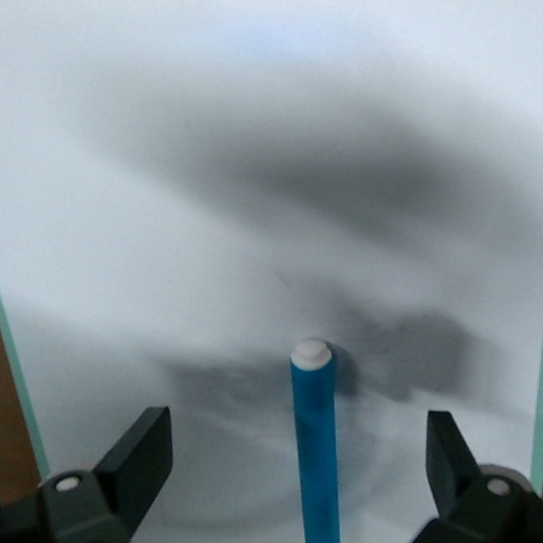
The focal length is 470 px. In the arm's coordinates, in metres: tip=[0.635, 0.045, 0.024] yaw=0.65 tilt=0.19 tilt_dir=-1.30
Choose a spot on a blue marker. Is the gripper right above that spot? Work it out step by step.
Blue marker: at (313, 358)
Going straight down, the gripper lands at: (306, 404)
Error right in the picture ≈ 0.002 m
Error up in the picture ≈ 0.017 m
Picture right, in the arm's axes = (cos(yaw), sin(yaw)) = (cos(0.65), sin(0.65)) = (0.796, 0.605)
Picture up, in the arm's axes = (-sin(yaw), cos(yaw)) = (-0.605, 0.796)
Move = error right · picture right + error up · picture up = 0.002 · (0.796, 0.605) + 0.017 · (-0.605, 0.796) = (-0.009, 0.015) m
Goal = tip + move = (0.635, 0.045) + (-0.009, 0.015) = (0.626, 0.060) m
Length of the move = √((-0.009)² + 0.015²) = 0.017 m
Lined up (within 0.02 m)? 0.017 < 0.02, so yes
